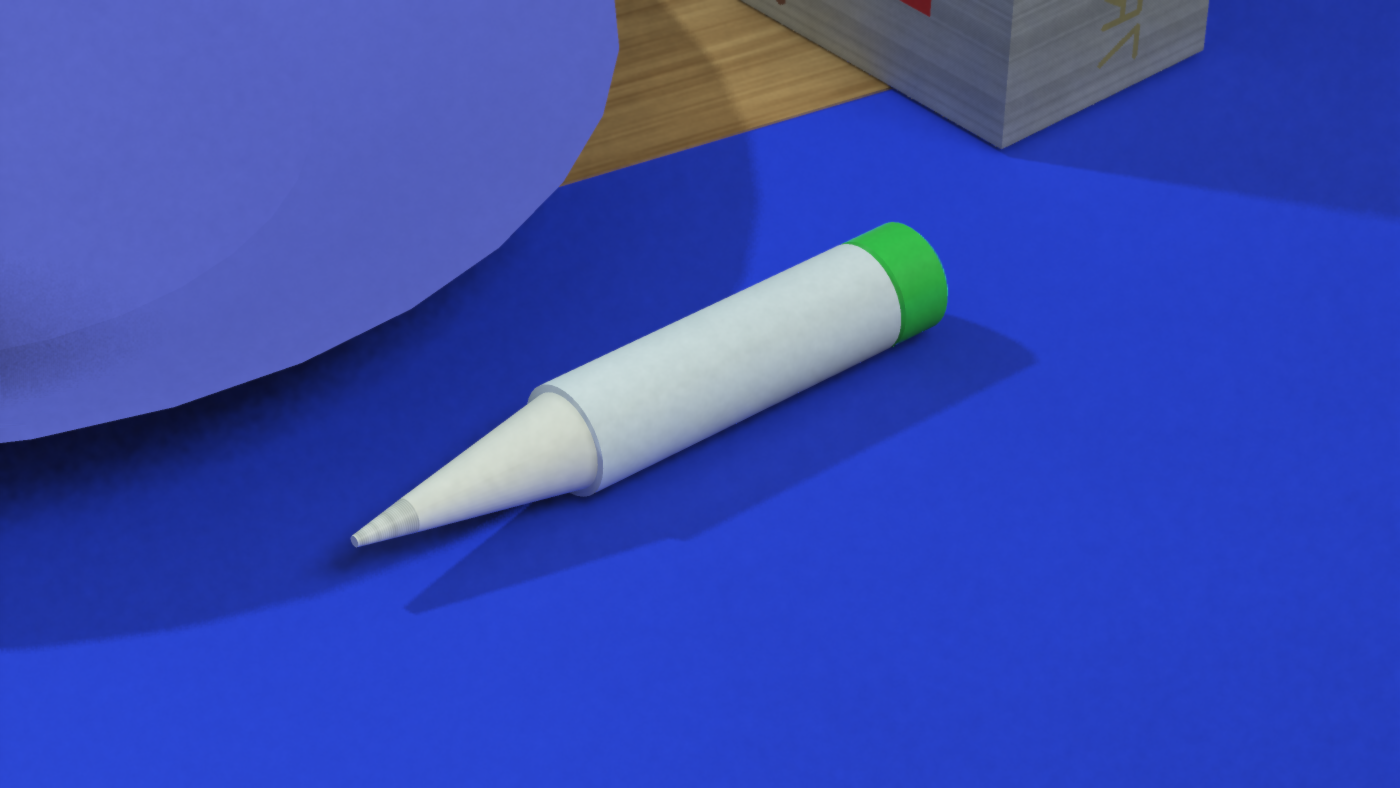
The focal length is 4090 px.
camera to the marker seen at (687, 381) distance pls
Give it in centimetres. Just the number.
Answer: 59.6
What is the distance between the camera and the point at (615, 620)? Give it in centimetres. Just the number.
Answer: 57.4
Would you say the point at (1202, 756) lies more than 30cm from where the camera is?
Answer: Yes.
